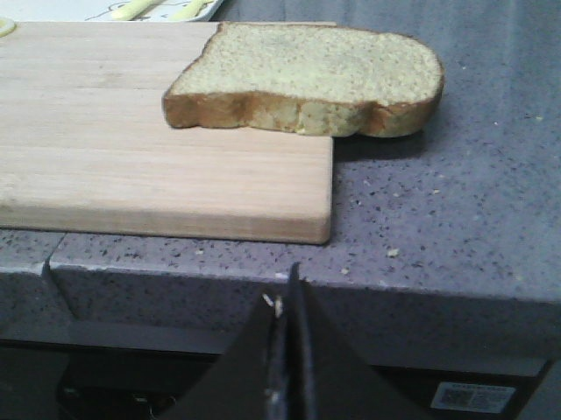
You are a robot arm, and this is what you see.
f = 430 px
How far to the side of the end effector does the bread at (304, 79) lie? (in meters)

Right by 0.010 meters

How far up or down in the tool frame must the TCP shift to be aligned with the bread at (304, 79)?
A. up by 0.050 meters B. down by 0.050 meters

A

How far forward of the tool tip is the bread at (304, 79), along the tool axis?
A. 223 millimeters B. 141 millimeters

B

